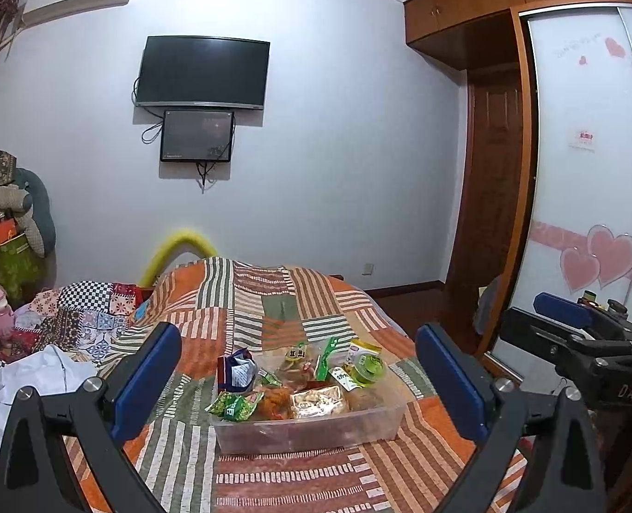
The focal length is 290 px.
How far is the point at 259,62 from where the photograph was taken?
4.278 ft

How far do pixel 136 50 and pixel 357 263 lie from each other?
205.5cm

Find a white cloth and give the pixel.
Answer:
[31, 374]

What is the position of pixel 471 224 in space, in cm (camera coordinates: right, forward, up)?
(128.5, 208.8, 24.8)

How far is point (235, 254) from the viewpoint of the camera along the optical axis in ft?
5.537

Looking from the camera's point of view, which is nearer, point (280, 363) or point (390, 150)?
point (280, 363)

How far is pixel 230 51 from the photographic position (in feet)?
4.005

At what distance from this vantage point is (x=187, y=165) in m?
1.408

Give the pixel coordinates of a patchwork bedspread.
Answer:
(299, 489)

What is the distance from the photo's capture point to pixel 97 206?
1254 millimetres

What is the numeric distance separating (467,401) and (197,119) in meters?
1.581

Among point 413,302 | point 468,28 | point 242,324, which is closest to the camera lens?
point 242,324

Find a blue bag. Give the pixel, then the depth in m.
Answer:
[235, 371], 0.362 m

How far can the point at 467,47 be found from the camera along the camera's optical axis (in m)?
1.433

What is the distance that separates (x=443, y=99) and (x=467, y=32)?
2.423ft

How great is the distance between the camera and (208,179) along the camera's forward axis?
58.33 inches

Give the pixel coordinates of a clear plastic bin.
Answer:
(309,434)

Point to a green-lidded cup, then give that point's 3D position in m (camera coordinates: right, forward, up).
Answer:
[369, 365], at (0.080, 0.398, -0.164)

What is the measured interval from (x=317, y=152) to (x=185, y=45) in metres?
1.044

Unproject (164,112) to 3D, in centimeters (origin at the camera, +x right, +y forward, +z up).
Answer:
(-79.3, 120.7, 75.6)

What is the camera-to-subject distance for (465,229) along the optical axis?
2.149 metres

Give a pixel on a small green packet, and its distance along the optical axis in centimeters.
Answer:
(232, 404), 29.8 centimeters

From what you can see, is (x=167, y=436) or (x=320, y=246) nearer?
(x=167, y=436)
